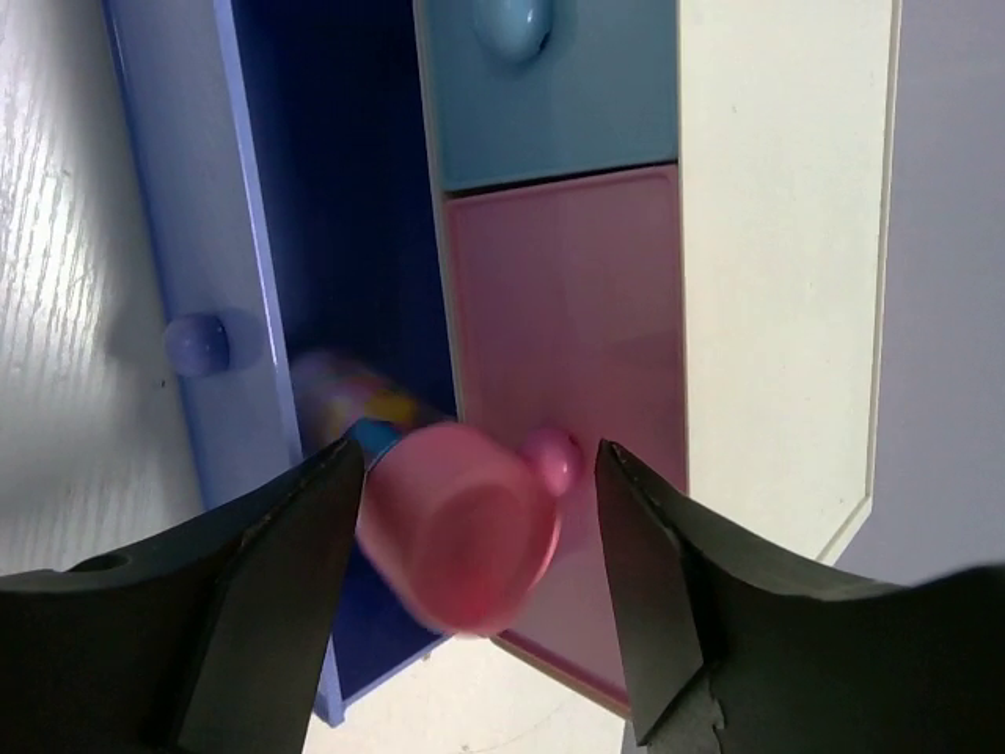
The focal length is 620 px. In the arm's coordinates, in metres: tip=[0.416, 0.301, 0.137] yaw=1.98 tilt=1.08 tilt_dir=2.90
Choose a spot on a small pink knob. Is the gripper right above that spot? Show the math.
Small pink knob: at (550, 451)
Where the gripper would land: (477, 454)
Offset right in the image ≈ 0.023 m
Offset up in the image ≈ -0.002 m
Image right, in the arm's axes = (cos(yaw), sin(yaw)) = (cos(1.98), sin(1.98)) = (-0.398, 0.917)
Image up, in the arm's axes = (-sin(yaw), cos(yaw)) = (-0.917, -0.398)
Move = offset right × image right + offset up × image up = 0.023 × (-0.398, 0.917) + (-0.002) × (-0.917, -0.398) = (-0.007, 0.022) m
New position = tip + move = (0.416, 0.301) + (-0.007, 0.022) = (0.409, 0.323) m
Distance to move = √((-0.007)² + 0.022²) = 0.023 m
Lined up (within 0.02 m)? 0.023 ≥ 0.02, so no
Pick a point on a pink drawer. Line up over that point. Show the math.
Pink drawer: at (562, 267)
Where the gripper would land: (477, 454)
Offset right in the image ≈ 0.022 m
Offset up in the image ≈ 0.046 m
Image right, in the arm's axes = (cos(yaw), sin(yaw)) = (cos(1.98), sin(1.98)) = (-0.398, 0.917)
Image up, in the arm's axes = (-sin(yaw), cos(yaw)) = (-0.917, -0.398)
Move = offset right × image right + offset up × image up = 0.022 × (-0.398, 0.917) + 0.046 × (-0.917, -0.398) = (-0.051, 0.002) m
New position = tip + move = (0.416, 0.301) + (-0.051, 0.002) = (0.365, 0.303) m
Distance to move = √((-0.051)² + 0.002²) = 0.051 m
Lined up already (within 0.02 m)? 0.051 ≥ 0.02, so no
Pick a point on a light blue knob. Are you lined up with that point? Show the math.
Light blue knob: at (514, 27)
Where the gripper would land: (477, 454)
Offset right in the image ≈ 0.009 m
Offset up in the image ≈ 0.101 m
Image right, in the arm's axes = (cos(yaw), sin(yaw)) = (cos(1.98), sin(1.98)) = (-0.398, 0.917)
Image up, in the arm's axes = (-sin(yaw), cos(yaw)) = (-0.917, -0.398)
Move = offset right × image right + offset up × image up = 0.009 × (-0.398, 0.917) + 0.101 × (-0.917, -0.398) = (-0.096, -0.032) m
New position = tip + move = (0.416, 0.301) + (-0.096, -0.032) = (0.320, 0.269) m
Distance to move = √((-0.096)² + (-0.032)²) = 0.101 m
Lined up (within 0.02 m)? 0.101 ≥ 0.02, so no
